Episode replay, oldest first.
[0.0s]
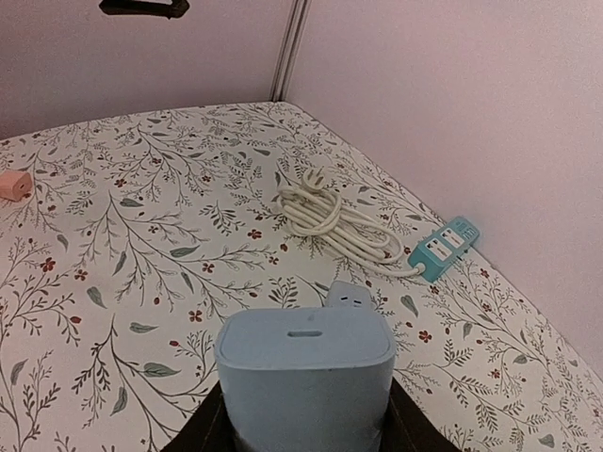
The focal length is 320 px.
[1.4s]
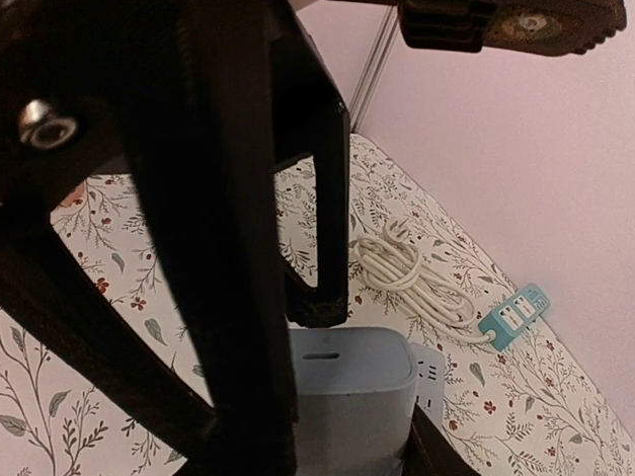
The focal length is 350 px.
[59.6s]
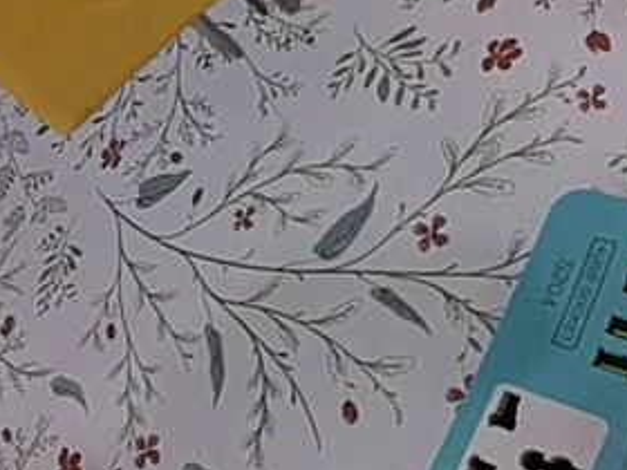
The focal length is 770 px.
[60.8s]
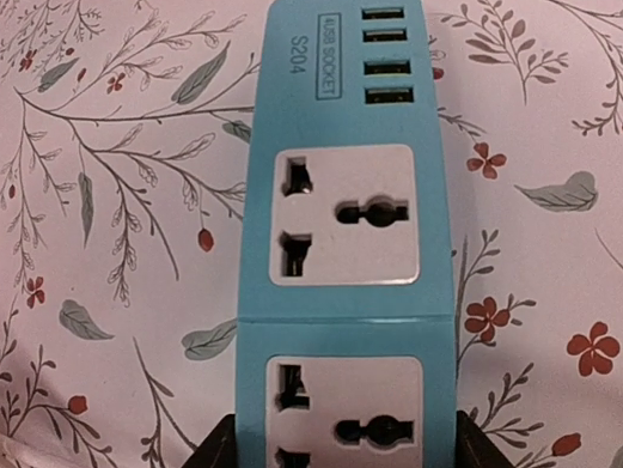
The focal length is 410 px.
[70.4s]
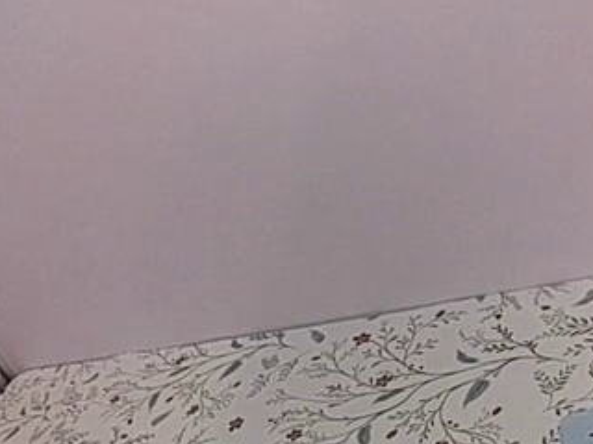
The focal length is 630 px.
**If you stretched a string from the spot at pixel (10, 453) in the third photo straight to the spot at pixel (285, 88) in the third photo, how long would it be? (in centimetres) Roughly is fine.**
21

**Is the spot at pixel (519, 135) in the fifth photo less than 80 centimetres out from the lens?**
Yes

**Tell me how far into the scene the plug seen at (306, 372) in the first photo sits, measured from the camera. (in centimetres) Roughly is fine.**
6

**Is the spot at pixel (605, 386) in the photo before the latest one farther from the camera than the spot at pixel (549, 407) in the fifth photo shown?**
No

